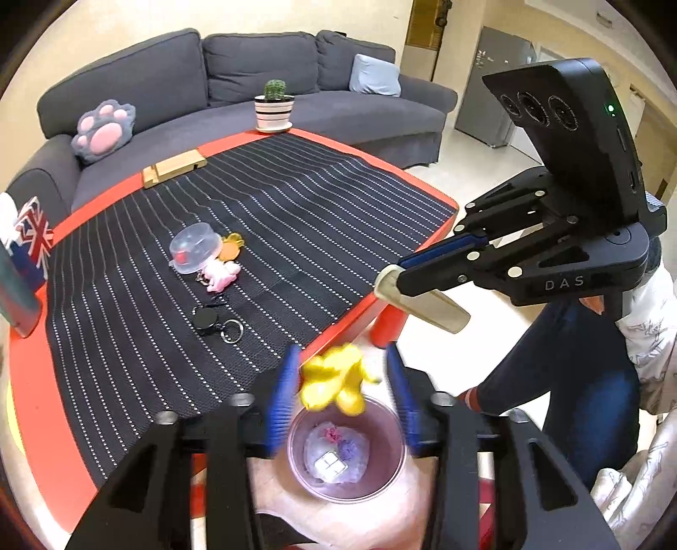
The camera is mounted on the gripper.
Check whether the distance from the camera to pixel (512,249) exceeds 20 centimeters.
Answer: No.
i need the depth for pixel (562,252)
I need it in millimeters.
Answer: The camera is 87 millimeters from pixel (562,252).
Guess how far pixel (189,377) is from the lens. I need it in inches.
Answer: Depth: 7 inches.
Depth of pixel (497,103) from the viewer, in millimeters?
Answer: Looks like 2173 millimeters.
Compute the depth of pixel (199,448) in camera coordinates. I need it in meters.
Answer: 0.06 meters from the camera.
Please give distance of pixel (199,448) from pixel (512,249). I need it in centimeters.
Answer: About 15 centimeters.
